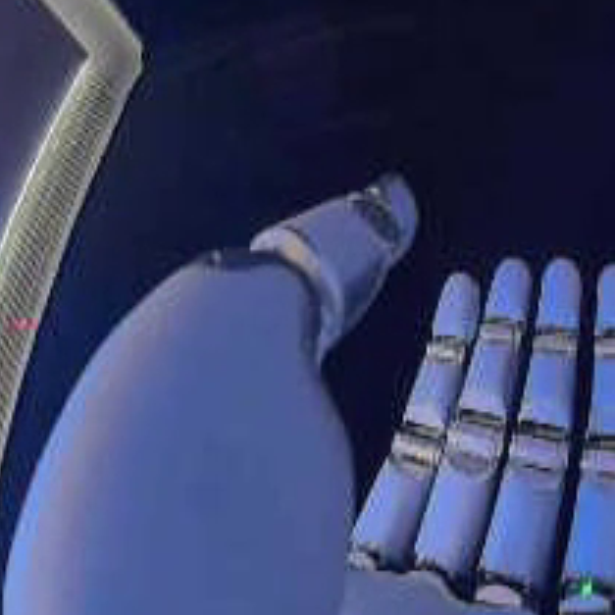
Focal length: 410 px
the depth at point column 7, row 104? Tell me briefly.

About 113.0 cm.

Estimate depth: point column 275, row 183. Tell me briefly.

Close to 90.8 cm.

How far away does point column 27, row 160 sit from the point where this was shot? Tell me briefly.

Estimated at 124.0 cm.

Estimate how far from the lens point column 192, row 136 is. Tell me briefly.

Close to 114.6 cm.

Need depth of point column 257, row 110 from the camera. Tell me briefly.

Roughly 103.4 cm from the viewpoint.

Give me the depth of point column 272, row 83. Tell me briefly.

Point column 272, row 83 sits about 104.5 cm away.

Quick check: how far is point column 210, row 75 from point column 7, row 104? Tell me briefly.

It's about 75.0 cm.

